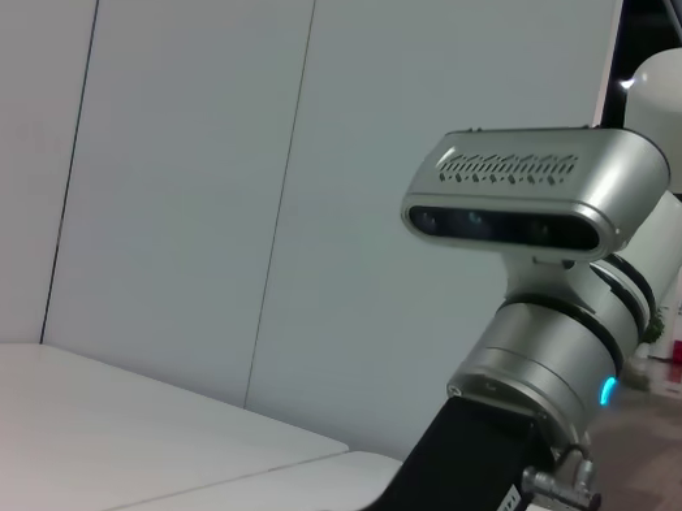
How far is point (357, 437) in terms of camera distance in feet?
3.231

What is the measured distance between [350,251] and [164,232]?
0.314 m

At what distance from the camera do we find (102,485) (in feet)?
2.158

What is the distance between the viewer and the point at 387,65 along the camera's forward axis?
1006 millimetres

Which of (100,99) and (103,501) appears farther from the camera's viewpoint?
(100,99)

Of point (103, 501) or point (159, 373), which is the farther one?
point (159, 373)

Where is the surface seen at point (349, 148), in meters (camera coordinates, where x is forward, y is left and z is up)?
(1.024, -0.011, 0.138)

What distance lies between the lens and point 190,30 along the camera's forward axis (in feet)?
3.809

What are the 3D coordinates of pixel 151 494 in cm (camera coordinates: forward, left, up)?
(65.8, 15.8, -20.0)

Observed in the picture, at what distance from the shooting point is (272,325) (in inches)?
41.80

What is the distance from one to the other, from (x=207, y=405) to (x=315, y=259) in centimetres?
23.9

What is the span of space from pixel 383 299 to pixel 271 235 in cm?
19.1

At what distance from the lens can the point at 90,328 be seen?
4.007ft

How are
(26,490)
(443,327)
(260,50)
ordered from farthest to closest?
1. (260,50)
2. (443,327)
3. (26,490)

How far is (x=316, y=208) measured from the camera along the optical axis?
3.413 feet

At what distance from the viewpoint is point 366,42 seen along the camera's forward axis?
102.2 cm

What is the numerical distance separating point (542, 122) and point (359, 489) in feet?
1.475

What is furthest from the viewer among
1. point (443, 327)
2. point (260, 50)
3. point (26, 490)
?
point (260, 50)

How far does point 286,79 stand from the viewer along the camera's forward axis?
107.7 cm

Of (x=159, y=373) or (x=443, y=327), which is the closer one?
(x=443, y=327)

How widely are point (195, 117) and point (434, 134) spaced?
0.374 m

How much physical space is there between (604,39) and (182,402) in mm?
666

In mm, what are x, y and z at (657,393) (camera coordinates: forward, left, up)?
(6461, -2517, -1102)
